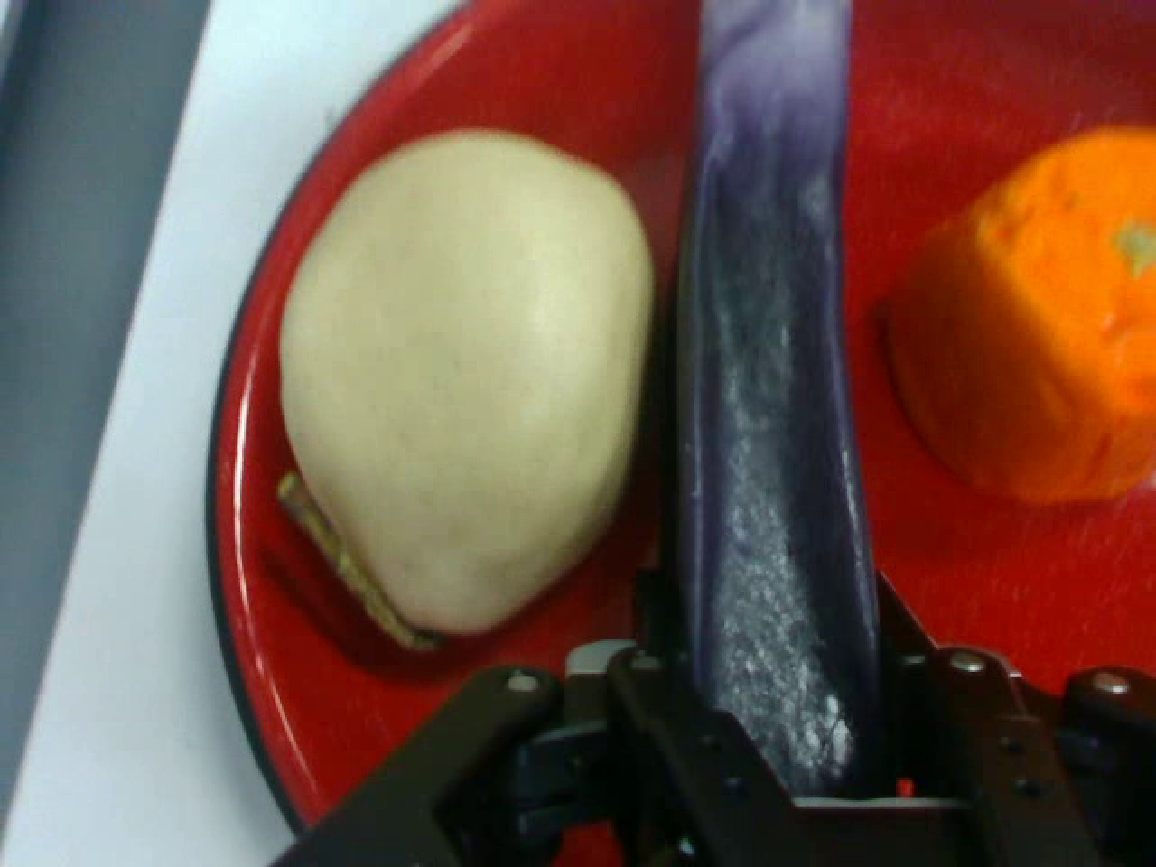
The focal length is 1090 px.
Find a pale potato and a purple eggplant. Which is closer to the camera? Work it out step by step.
Pale potato: at (461, 372), depth ≈ 19.2 cm
Purple eggplant: at (772, 524), depth ≈ 16.1 cm
Compare the depths: 16.1 < 19.2
Answer: purple eggplant
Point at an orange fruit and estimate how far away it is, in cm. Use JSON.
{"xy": [1039, 342], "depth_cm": 19.1}
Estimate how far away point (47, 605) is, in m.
0.26
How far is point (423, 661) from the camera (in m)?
0.23
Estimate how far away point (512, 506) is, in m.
0.20
